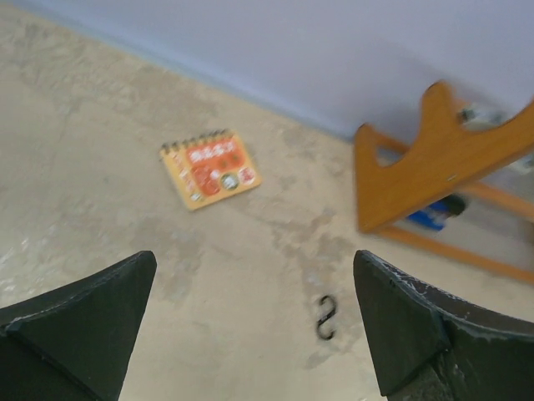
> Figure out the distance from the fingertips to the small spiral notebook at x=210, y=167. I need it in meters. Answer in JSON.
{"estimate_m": 0.259}
